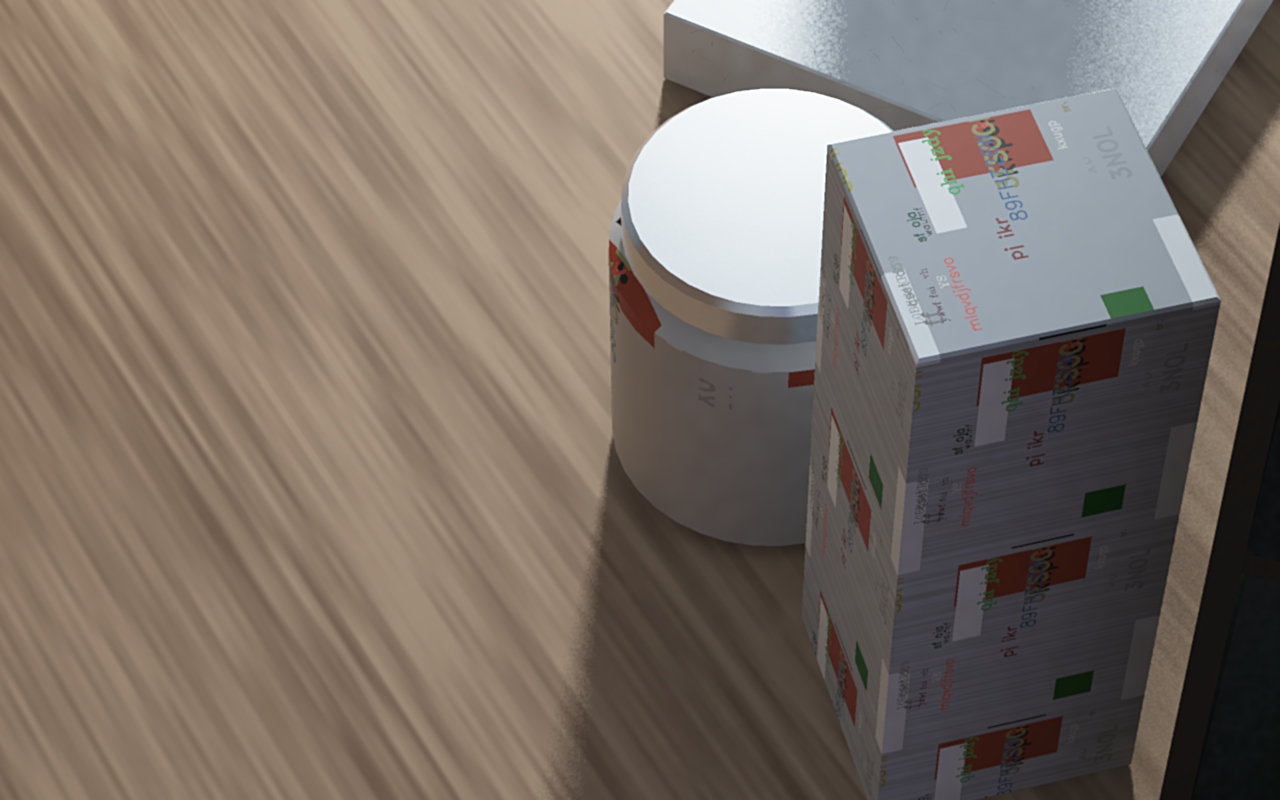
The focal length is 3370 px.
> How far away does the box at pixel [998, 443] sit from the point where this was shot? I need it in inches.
about 30.4 in
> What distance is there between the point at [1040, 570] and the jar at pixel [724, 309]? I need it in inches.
about 4.4 in
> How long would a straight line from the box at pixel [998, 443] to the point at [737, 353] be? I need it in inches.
about 4.9 in
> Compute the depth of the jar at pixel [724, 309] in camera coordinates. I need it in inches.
about 34.3 in
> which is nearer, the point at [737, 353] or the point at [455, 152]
the point at [737, 353]
